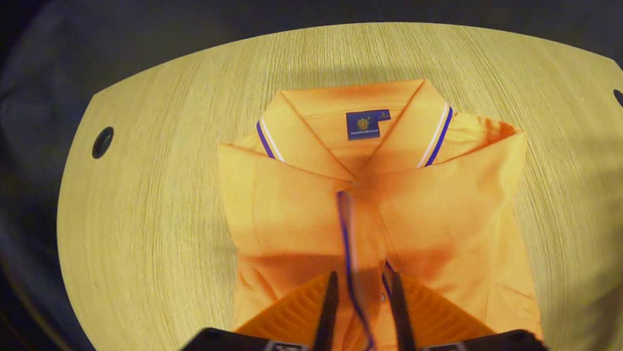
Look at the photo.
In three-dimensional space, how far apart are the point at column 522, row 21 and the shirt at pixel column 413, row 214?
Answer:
About 0.365 meters.
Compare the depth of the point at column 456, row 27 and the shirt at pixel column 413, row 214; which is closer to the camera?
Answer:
The shirt at pixel column 413, row 214 is closer to the camera.
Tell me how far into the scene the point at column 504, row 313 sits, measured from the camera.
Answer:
0.133 meters.
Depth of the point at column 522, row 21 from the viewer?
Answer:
It's 0.205 meters away.
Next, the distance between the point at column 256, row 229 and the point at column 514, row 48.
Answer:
Close to 0.418 meters.
